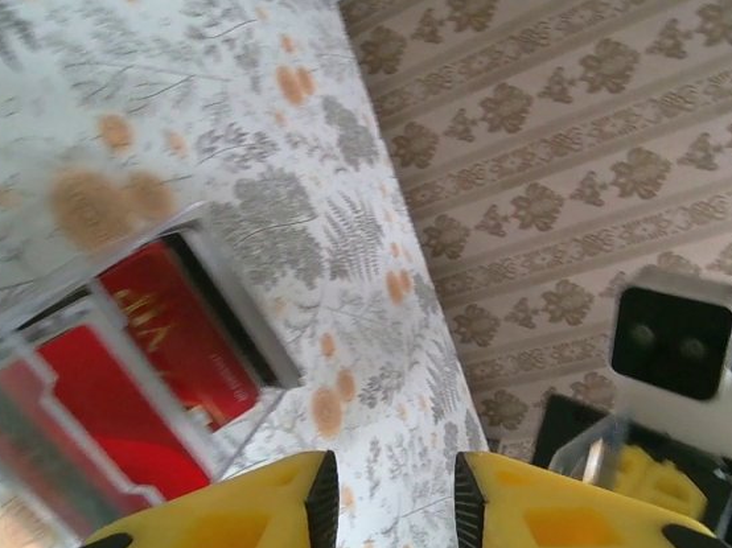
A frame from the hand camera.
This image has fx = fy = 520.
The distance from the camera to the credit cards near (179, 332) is 22.2cm.
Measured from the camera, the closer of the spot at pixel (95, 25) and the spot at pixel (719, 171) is the spot at pixel (95, 25).
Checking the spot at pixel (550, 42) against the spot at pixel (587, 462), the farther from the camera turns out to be the spot at pixel (550, 42).
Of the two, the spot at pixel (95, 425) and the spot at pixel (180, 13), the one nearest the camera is the spot at pixel (95, 425).
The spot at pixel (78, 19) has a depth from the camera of 29.6cm.
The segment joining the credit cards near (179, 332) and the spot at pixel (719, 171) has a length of 66.3cm.
